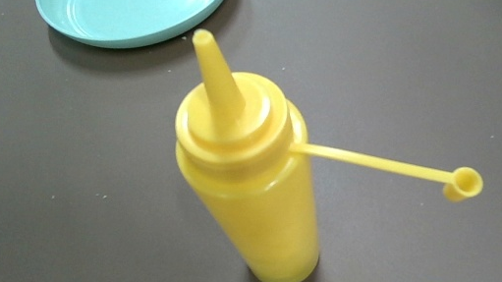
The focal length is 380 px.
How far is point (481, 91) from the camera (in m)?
0.309
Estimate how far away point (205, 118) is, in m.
0.118
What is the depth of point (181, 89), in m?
0.328
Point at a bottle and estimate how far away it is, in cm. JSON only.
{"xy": [239, 127], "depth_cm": 11.5}
